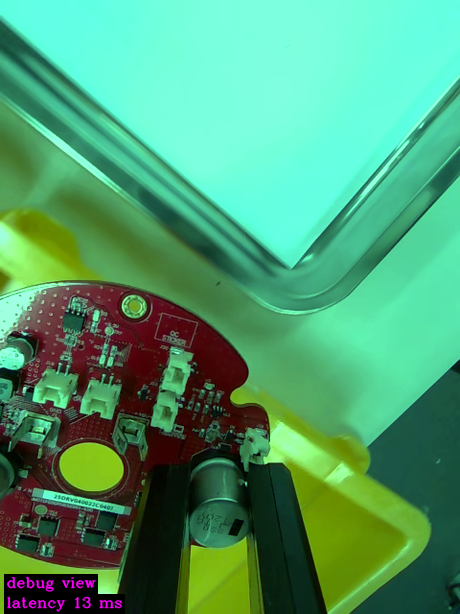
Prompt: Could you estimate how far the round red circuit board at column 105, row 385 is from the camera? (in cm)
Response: 10.4

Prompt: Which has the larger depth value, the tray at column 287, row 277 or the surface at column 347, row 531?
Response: surface at column 347, row 531

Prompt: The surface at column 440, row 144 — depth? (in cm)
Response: 19.1

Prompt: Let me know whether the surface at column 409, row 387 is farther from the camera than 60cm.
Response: No.

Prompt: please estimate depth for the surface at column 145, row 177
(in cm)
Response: 18.6

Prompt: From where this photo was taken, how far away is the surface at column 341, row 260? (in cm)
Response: 20.5

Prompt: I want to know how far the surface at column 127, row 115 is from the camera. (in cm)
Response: 18.7

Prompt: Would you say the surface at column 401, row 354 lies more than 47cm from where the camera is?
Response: No.

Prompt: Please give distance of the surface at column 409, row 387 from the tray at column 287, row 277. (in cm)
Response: 13.0

